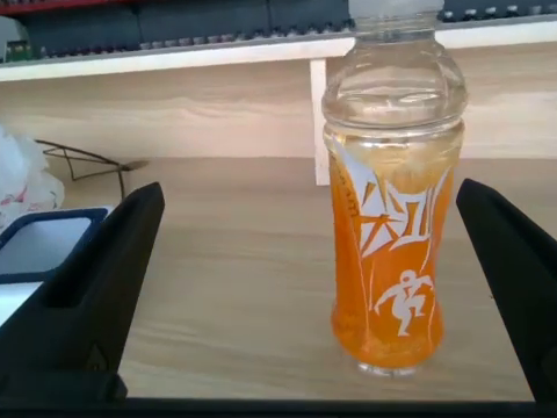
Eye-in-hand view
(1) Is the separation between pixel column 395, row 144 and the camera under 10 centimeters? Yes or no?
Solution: No.
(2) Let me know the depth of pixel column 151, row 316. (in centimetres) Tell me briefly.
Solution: The depth is 29 centimeters.
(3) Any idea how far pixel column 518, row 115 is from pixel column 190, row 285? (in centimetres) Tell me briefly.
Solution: They're about 42 centimeters apart.
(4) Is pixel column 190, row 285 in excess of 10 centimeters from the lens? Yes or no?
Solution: Yes.
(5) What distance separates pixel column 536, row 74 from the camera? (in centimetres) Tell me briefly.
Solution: About 42 centimeters from the camera.
